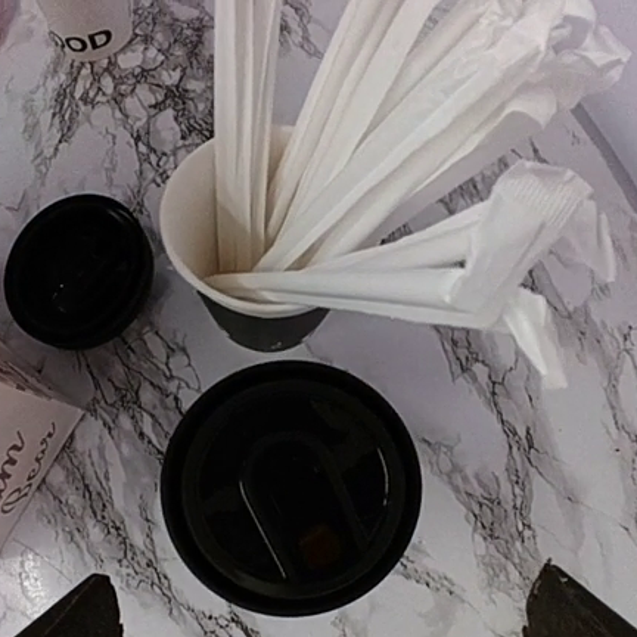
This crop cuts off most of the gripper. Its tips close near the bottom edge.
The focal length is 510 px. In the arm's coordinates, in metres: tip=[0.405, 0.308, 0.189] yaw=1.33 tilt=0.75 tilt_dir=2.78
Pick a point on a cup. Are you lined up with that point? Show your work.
Cup: at (90, 30)
Spot straight below the gripper: (304, 571)
Gap right in the picture ≈ -0.157 m
Gap up in the picture ≈ 0.346 m
Picture right, in the arm's axes = (cos(yaw), sin(yaw)) = (cos(1.33), sin(1.33)) = (0.238, 0.971)
Picture up, in the arm's axes = (-sin(yaw), cos(yaw)) = (-0.971, 0.238)
Move = gap right × picture right + gap up × picture up = -0.157 × (0.238, 0.971) + 0.346 × (-0.971, 0.238) = (-0.373, -0.070) m
Target = tip + move = (0.405, 0.308) + (-0.373, -0.070) = (0.032, 0.238) m
Distance to move = √((-0.373)² + (-0.070)²) = 0.380 m
Lined up (within 0.02 m)? 0.380 ≥ 0.02, so no
